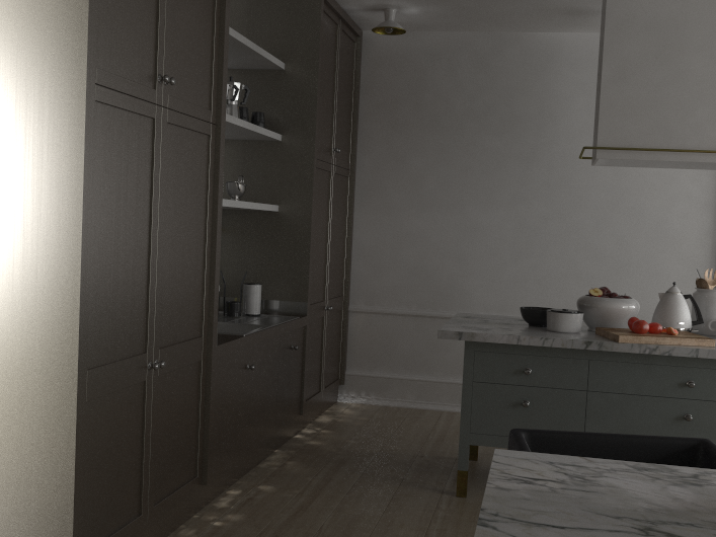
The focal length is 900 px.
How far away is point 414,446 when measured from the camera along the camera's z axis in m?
4.69

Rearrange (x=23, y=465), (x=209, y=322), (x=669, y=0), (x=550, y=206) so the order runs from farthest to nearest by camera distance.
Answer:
(x=550, y=206) > (x=669, y=0) > (x=209, y=322) > (x=23, y=465)

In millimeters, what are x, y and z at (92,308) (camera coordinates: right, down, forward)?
(-751, 114, 2555)

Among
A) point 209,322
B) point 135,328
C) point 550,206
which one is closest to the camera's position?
point 135,328

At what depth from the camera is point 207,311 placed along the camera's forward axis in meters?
3.40

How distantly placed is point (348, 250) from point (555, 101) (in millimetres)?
1576

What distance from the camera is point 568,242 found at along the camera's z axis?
550cm

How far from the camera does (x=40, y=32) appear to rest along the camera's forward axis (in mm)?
2419

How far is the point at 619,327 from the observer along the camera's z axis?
3914mm

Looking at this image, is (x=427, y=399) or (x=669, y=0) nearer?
(x=669, y=0)

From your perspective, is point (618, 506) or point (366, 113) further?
point (366, 113)

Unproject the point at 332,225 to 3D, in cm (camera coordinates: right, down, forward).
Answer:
(-15, -26, 535)

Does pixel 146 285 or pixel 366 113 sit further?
pixel 366 113

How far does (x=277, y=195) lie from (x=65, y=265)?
2.41 metres

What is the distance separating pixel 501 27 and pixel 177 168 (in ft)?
9.82

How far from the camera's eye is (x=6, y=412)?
8.14ft

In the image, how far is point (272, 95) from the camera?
4.77 metres

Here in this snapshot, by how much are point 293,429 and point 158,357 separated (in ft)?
6.22

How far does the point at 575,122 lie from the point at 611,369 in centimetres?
224

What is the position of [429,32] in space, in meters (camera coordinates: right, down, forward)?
(0.45, -1.47, 5.63)

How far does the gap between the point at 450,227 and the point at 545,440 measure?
3254mm

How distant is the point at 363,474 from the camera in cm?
411

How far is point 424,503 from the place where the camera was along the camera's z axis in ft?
12.2
